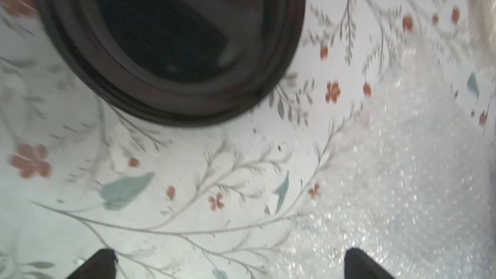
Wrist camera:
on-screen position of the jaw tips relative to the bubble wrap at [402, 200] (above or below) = below
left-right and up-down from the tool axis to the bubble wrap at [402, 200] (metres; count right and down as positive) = +0.153, +0.075
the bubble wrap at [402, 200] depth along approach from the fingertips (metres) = 0.110
